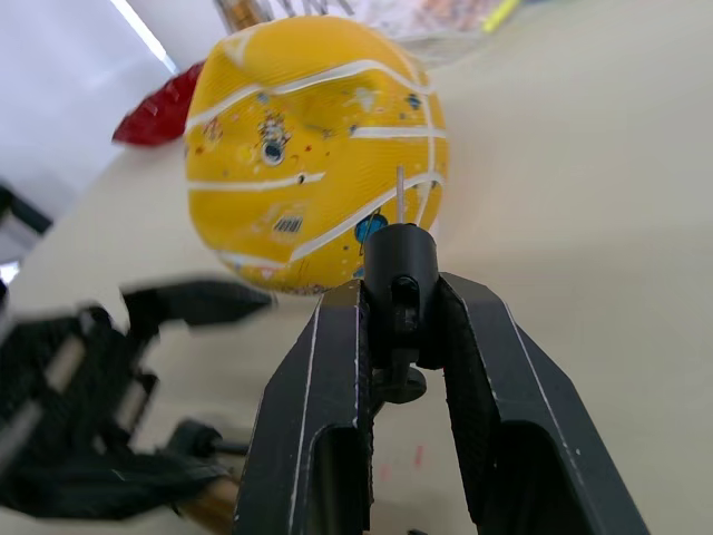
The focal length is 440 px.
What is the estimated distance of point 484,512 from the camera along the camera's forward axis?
0.224 feet

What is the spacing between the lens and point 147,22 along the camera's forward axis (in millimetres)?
895

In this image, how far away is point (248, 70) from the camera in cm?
24.8

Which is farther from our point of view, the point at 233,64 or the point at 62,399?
the point at 233,64

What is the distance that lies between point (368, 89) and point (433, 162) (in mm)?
51

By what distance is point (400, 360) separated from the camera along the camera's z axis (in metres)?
0.091

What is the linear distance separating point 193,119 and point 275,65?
7.5cm

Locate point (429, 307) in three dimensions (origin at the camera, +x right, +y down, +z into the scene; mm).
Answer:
(15, 9, 93)

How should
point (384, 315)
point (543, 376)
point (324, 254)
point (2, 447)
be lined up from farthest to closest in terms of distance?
point (324, 254), point (2, 447), point (384, 315), point (543, 376)

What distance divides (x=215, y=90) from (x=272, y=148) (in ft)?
0.157

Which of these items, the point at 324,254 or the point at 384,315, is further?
the point at 324,254

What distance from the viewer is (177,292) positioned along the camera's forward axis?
210 millimetres

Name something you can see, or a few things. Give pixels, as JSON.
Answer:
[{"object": "needle", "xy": [399, 196]}]

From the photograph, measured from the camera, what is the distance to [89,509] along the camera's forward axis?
0.148 m

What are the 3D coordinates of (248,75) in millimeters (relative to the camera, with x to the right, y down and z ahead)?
(-63, -110, 252)

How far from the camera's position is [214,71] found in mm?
263

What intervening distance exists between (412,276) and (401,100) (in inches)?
6.15

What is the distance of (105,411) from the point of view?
0.606ft
